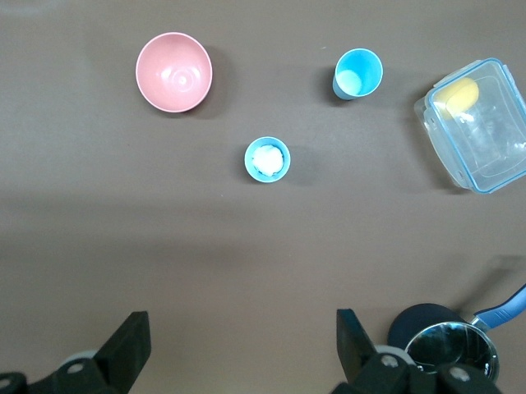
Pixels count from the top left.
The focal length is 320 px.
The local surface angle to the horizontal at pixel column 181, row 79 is 5°.
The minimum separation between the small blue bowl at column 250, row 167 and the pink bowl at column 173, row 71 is 12 centimeters.
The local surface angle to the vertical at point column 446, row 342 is 82°.
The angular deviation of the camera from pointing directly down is 7°.
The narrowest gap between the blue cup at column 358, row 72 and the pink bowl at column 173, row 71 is 21 centimeters.
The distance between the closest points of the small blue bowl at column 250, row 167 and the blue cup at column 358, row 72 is 13 centimeters.
